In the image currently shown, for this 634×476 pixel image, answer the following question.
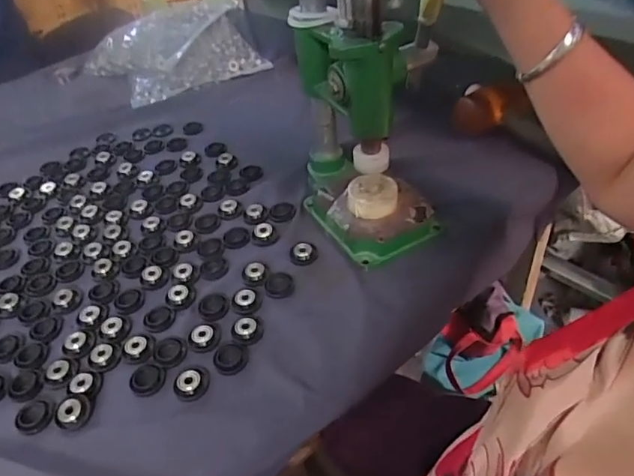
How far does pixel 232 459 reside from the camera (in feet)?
1.381

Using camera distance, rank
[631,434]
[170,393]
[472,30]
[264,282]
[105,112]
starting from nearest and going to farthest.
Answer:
[631,434] < [170,393] < [264,282] < [472,30] < [105,112]

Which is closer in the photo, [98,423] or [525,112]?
[98,423]

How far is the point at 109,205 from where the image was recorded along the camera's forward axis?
0.683m

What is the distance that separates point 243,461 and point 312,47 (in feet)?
1.362

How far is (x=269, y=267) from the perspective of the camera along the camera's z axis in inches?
22.52

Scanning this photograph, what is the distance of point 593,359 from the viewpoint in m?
0.272

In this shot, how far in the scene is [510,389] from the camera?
0.335 meters

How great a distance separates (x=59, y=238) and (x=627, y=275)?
107.7 cm

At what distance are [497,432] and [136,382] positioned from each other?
328 millimetres

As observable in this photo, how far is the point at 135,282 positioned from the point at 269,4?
89.1cm

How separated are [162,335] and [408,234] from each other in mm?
285

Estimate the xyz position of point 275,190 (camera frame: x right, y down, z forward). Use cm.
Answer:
(-5.5, -6.2, 66.5)

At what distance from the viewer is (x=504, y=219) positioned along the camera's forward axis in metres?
0.616

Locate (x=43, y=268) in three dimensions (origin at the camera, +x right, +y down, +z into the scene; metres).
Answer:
(-0.332, 0.037, 0.600)

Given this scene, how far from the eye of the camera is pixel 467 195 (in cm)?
63.1

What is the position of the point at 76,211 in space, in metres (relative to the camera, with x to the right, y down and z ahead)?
(-0.329, -0.037, 0.677)

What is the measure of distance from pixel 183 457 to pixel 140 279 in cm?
22.8

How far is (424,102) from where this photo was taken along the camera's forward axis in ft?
2.714

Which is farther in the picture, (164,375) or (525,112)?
(525,112)

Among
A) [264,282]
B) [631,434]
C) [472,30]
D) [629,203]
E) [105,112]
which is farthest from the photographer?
[105,112]

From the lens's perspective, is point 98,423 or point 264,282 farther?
point 264,282

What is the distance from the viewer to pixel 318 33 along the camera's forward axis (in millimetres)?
525
